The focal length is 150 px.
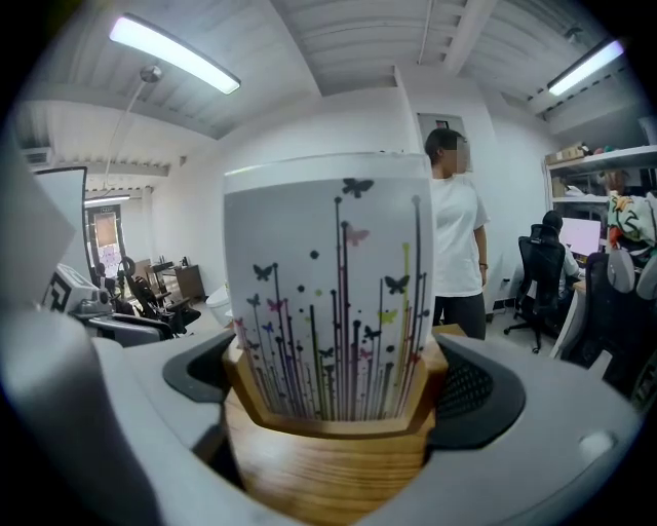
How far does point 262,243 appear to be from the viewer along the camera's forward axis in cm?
7.8

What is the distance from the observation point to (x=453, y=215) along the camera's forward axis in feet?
2.025

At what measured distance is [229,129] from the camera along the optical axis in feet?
5.313

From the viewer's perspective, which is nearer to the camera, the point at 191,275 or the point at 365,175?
the point at 365,175

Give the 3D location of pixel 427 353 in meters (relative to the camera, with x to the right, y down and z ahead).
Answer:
(0.060, 0.058, 0.078)

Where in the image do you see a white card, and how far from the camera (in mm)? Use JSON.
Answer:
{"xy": [330, 277], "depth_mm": 77}

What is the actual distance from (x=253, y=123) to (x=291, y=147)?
0.823 m

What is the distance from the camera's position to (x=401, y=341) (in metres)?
0.078

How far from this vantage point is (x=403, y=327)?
77mm

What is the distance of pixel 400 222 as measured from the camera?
71 mm

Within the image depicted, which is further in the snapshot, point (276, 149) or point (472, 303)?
point (276, 149)

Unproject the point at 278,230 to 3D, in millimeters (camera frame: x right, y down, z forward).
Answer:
(-26, -15, 76)

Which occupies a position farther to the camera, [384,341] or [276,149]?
[276,149]

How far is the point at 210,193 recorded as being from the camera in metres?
1.932

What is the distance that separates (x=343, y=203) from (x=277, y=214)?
0.034 meters

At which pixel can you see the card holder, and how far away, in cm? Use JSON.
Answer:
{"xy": [329, 308], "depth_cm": 7.9}

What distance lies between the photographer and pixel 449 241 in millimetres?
643

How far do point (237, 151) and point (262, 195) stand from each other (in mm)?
2497

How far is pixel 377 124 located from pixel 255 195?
1.805m
